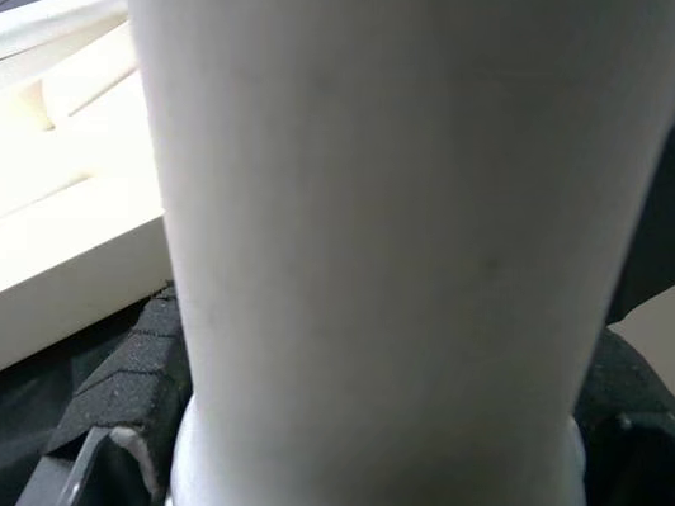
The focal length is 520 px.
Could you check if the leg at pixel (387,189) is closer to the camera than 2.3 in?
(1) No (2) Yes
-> (2)
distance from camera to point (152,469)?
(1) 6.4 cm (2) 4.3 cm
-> (1)
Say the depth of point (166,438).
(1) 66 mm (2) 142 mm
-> (1)
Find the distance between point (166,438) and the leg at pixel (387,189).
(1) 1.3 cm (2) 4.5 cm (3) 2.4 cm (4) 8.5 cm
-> (2)
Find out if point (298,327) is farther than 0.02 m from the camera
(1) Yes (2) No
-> (1)
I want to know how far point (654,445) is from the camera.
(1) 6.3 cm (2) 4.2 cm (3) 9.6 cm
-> (1)
